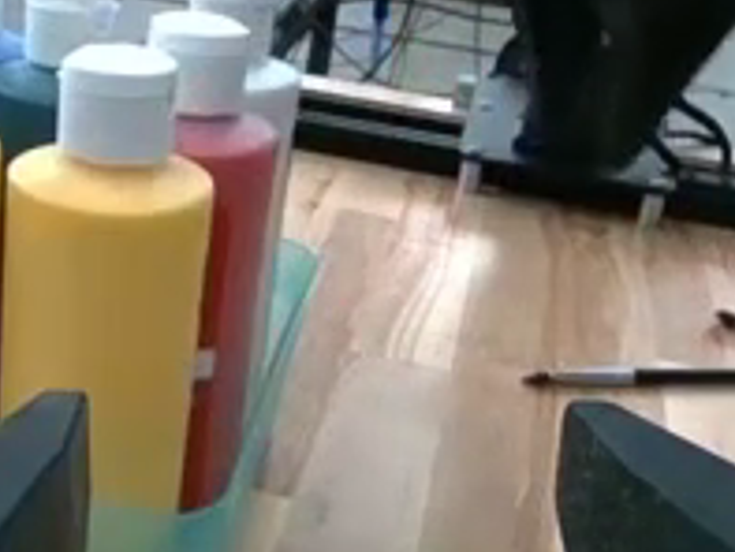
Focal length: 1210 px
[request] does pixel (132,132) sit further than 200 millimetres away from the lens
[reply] yes
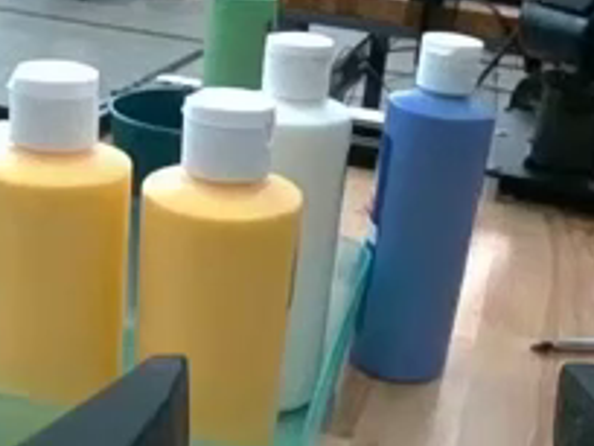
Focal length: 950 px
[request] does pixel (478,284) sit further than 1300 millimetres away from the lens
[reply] no
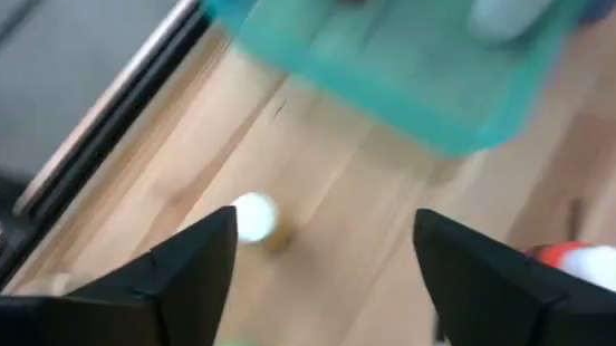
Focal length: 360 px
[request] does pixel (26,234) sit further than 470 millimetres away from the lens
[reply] no
